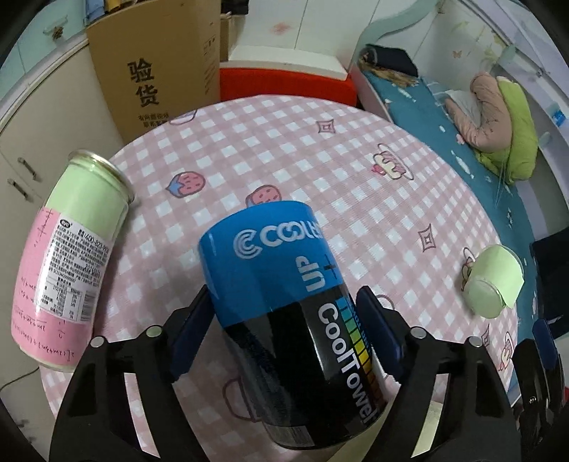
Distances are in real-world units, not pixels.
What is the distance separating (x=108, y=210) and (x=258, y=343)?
0.12 m

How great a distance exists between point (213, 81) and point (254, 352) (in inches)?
40.83

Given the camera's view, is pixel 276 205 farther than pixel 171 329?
Yes

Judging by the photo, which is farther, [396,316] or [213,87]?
[213,87]

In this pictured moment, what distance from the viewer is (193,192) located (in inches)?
6.39

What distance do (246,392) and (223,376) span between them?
18mm

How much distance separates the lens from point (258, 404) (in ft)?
0.24

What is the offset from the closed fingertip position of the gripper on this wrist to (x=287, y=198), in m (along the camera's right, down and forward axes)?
(0.002, -0.060, 0.041)

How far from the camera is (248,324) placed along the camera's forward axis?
0.08 metres

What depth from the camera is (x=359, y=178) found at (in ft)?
0.63

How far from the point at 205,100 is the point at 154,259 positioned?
820 mm

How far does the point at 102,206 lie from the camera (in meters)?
0.10

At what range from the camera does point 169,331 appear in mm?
71

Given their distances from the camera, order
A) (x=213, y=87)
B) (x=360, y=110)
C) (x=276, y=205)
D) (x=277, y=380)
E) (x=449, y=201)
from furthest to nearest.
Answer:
1. (x=213, y=87)
2. (x=360, y=110)
3. (x=449, y=201)
4. (x=276, y=205)
5. (x=277, y=380)

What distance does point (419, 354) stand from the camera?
0.06 metres

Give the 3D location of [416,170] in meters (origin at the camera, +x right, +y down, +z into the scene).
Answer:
(0.153, -0.070, 0.215)

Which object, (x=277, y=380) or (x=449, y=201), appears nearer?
(x=277, y=380)

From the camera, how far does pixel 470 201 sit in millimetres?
218

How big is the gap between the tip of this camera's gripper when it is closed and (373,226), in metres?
0.10

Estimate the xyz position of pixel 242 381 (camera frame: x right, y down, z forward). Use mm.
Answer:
(-27, 95, 113)

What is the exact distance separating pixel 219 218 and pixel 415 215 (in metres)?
0.18

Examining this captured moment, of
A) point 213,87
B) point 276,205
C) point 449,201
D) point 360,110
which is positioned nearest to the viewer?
point 276,205

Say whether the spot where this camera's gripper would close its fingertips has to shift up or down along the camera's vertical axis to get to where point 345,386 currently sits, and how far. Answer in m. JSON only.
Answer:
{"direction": "down", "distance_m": 0.024}

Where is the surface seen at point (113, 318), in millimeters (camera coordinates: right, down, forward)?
(-122, 63, 112)

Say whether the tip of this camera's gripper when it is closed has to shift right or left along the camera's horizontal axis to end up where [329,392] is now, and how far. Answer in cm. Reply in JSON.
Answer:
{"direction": "right", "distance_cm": 1.7}

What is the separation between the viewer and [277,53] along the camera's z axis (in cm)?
95.9

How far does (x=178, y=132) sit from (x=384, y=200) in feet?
0.69
